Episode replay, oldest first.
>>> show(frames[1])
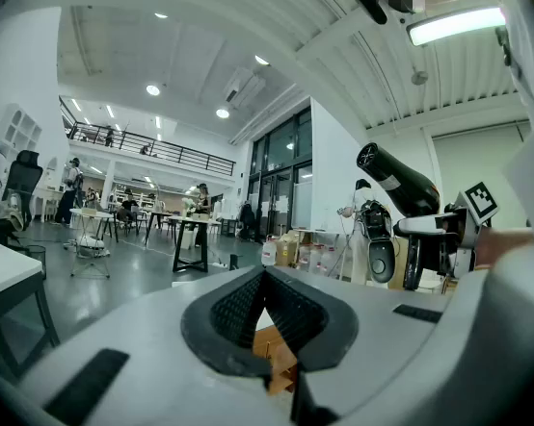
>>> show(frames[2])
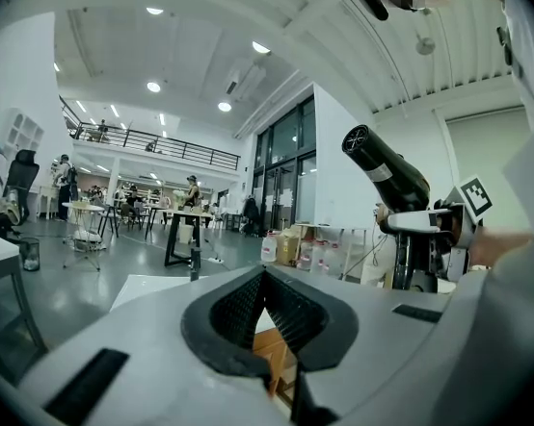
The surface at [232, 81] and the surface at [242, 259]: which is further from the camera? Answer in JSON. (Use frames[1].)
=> {"estimate": "surface at [232, 81]"}
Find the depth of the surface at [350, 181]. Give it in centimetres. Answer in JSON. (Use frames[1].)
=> {"estimate_cm": 249}
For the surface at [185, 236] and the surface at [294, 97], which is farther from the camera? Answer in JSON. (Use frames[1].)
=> {"estimate": "surface at [294, 97]"}
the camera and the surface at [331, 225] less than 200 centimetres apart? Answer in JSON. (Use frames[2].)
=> {"estimate": false}
